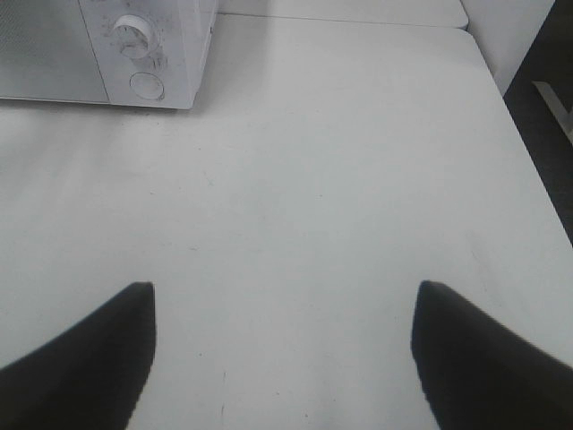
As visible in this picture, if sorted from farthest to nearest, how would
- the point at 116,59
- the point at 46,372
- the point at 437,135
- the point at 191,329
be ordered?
the point at 437,135 → the point at 116,59 → the point at 191,329 → the point at 46,372

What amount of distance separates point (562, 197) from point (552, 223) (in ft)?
3.64

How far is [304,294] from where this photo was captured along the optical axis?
1.240ft

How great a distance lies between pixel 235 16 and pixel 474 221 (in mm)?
453

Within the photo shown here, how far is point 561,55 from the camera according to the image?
191.1cm

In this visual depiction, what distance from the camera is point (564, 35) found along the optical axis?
201.5cm

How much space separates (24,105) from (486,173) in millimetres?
524

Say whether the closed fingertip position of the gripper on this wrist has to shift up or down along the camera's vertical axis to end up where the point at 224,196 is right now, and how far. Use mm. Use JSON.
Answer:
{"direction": "up", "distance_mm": 32}

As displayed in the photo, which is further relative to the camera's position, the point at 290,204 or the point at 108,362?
the point at 290,204

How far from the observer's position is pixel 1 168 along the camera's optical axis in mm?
458

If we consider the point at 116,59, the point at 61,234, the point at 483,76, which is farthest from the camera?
the point at 483,76

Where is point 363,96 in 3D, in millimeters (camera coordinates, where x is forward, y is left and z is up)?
(564, -97, 127)

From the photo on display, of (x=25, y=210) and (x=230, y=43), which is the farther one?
(x=230, y=43)

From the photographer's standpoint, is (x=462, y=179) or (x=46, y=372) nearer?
(x=46, y=372)

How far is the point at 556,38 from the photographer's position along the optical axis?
1.99 meters

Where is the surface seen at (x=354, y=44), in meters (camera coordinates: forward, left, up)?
(0.641, -0.098, 0.218)

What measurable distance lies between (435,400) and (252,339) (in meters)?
0.26

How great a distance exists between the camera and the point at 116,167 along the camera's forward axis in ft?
1.53

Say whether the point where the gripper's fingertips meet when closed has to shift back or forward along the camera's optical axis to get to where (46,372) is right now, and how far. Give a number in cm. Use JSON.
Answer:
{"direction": "back", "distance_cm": 4.6}

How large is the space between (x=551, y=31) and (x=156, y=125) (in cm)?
213.0

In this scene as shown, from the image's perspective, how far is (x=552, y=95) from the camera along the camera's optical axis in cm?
168.7

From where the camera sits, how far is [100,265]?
0.39 meters

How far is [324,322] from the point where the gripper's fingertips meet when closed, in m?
0.25

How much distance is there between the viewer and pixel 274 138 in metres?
0.51

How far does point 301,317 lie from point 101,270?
0.18 meters

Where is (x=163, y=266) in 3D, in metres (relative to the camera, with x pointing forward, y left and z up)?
(0.392, 0.107, -0.061)

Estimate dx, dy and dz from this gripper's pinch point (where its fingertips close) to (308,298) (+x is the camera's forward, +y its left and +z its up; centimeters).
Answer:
(25.5, -1.8, -5.4)
